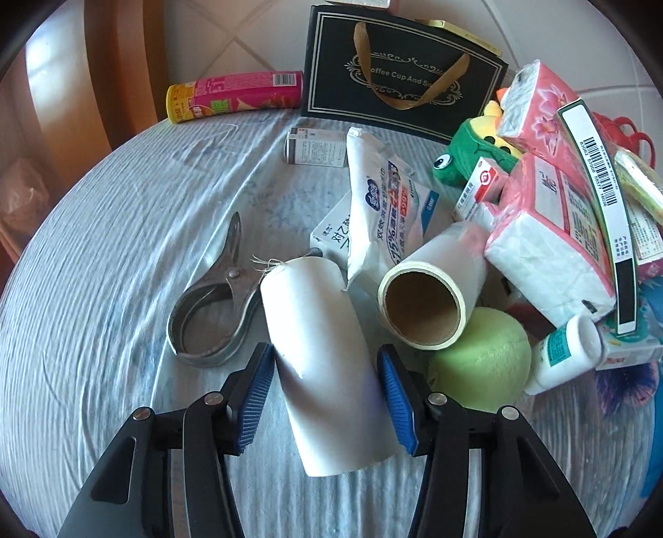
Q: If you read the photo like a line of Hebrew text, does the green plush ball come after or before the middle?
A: before
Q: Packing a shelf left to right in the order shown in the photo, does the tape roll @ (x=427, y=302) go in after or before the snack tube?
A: after
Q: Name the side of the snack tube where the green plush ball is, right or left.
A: right
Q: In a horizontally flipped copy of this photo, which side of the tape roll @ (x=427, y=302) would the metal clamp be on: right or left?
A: right
